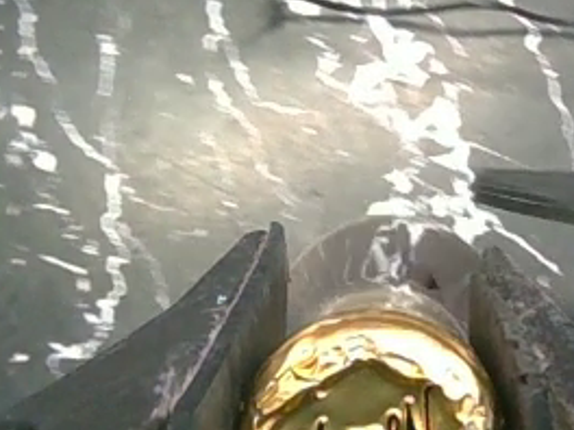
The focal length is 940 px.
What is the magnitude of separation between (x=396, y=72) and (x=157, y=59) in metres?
0.107

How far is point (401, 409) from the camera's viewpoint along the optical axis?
0.101m

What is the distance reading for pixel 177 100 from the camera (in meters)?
0.419

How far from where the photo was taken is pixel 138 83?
0.418 metres

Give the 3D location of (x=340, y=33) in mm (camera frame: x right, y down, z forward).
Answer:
(25, -83, 427)

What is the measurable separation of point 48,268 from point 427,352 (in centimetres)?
32.9

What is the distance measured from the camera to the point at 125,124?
41.6 cm

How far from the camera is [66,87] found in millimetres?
415

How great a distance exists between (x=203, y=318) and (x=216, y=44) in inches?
12.85

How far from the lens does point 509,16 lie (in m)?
0.434

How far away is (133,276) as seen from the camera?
41.3cm

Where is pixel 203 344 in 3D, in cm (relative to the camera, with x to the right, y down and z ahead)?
(-0.8, 1.3, 10.0)

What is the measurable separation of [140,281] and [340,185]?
9.6 cm

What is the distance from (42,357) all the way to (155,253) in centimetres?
6.2

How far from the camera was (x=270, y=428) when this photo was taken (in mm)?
104

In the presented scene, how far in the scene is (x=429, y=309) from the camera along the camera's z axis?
0.116 meters

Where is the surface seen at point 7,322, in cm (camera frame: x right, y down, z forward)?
(-11.4, 4.4, 40.8)
